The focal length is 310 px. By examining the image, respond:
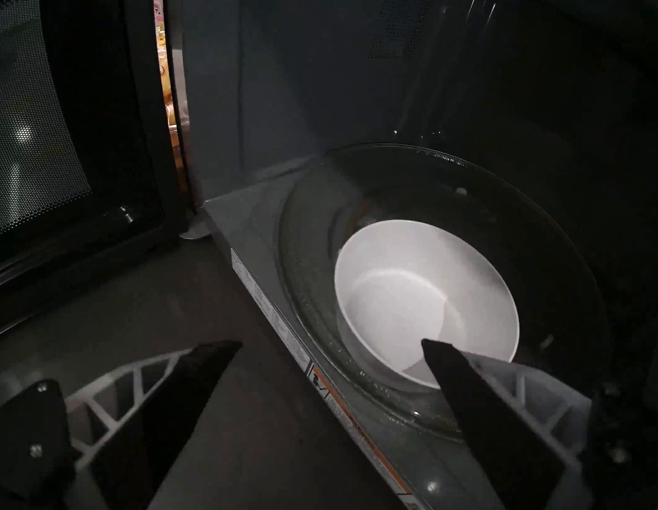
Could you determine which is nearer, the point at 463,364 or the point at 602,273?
the point at 463,364

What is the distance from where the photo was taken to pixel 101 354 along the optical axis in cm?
21.5

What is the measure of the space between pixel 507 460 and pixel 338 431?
0.175m

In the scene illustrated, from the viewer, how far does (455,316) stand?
0.218 metres

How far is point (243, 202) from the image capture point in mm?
284

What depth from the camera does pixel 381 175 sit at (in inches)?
13.16

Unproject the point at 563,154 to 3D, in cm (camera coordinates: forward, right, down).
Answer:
(31.3, 26.8, -11.7)

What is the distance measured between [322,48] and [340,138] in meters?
0.106

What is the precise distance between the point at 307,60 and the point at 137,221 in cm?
19.6

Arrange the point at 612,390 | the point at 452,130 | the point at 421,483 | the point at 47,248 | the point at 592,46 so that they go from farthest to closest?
the point at 452,130, the point at 592,46, the point at 47,248, the point at 421,483, the point at 612,390

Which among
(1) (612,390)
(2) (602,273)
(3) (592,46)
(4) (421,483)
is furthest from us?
(2) (602,273)

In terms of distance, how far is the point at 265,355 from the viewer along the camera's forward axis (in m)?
0.242

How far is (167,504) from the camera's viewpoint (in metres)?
0.163

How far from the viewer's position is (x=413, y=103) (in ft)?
1.227

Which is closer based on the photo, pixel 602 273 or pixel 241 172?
pixel 241 172

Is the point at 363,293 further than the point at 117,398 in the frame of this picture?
Yes

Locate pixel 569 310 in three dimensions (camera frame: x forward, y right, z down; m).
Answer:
(0.258, 0.227, 0.051)

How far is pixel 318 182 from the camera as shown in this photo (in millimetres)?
303

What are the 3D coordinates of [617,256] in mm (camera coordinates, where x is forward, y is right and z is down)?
(296, 330, 0)

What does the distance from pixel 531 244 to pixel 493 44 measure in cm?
23.8

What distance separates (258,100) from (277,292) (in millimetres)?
157

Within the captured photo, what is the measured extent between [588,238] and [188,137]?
43.1cm

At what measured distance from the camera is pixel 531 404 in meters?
0.069
